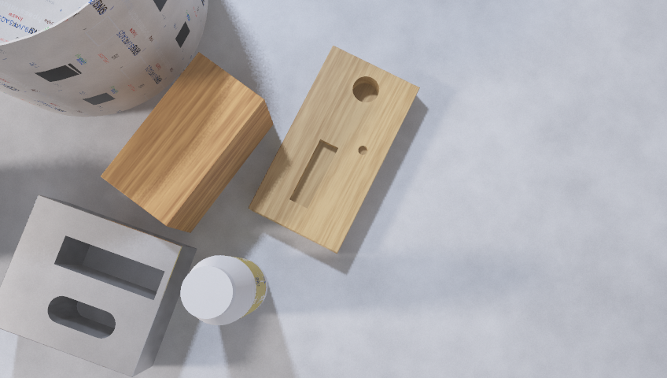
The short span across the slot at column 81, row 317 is 1.9 cm.
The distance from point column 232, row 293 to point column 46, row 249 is 17.1 cm.
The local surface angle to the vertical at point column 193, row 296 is 90°.
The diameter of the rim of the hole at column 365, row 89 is 2.1 cm.
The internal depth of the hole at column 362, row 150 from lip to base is 0.4 cm.
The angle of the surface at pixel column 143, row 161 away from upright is 90°.
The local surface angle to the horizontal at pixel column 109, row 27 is 89°.
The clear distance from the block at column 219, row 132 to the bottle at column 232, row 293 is 3.6 cm.
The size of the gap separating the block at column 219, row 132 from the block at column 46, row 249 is 1.0 cm.
